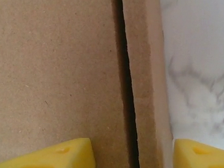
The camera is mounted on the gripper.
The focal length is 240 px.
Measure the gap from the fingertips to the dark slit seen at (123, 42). 41 millimeters
